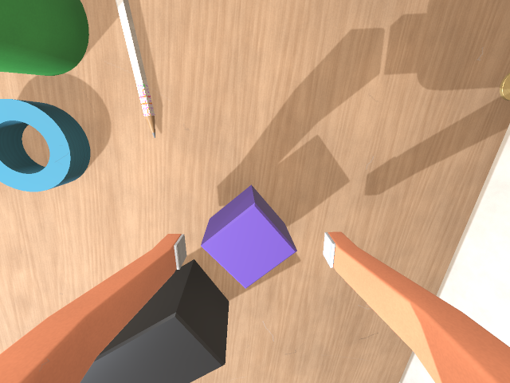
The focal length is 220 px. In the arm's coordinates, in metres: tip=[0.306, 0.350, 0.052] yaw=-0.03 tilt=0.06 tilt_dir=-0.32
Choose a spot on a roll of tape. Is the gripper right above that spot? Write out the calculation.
Roll of tape: pixel (58, 138)
Where the gripper would land: (252, 222)
Error right in the image ≈ -0.118 m
Error up in the image ≈ 0.069 m
Image right, in the arm's axes = (cos(yaw), sin(yaw)) = (cos(-0.03), sin(-0.03)) = (1.000, -0.030)
Image up, in the arm's axes = (-sin(yaw), cos(yaw)) = (0.030, 1.000)
Move = error right × image right + error up × image up = -0.118 × (1.000, -0.030) + 0.069 × (0.030, 1.000) = (-0.116, 0.073) m
Goal = tip + move = (0.306, 0.350) + (-0.116, 0.073) = (0.190, 0.423) m
Distance to move = √((-0.116)² + 0.073²) = 0.137 m
Lined up (within 0.02 m)? 0.137 ≥ 0.02, so no
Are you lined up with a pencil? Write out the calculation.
Pencil: pixel (136, 62)
Where the gripper would land: (252, 222)
Error right in the image ≈ -0.070 m
Error up in the image ≈ 0.114 m
Image right, in the arm's axes = (cos(yaw), sin(yaw)) = (cos(-0.03), sin(-0.03)) = (1.000, -0.030)
Image up, in the arm's axes = (-sin(yaw), cos(yaw)) = (0.030, 1.000)
Move = error right × image right + error up × image up = -0.070 × (1.000, -0.030) + 0.114 × (0.030, 1.000) = (-0.067, 0.116) m
Goal = tip + move = (0.306, 0.350) + (-0.067, 0.116) = (0.239, 0.466) m
Distance to move = √((-0.067)² + 0.116²) = 0.134 m
Lined up (within 0.02 m)? 0.134 ≥ 0.02, so no
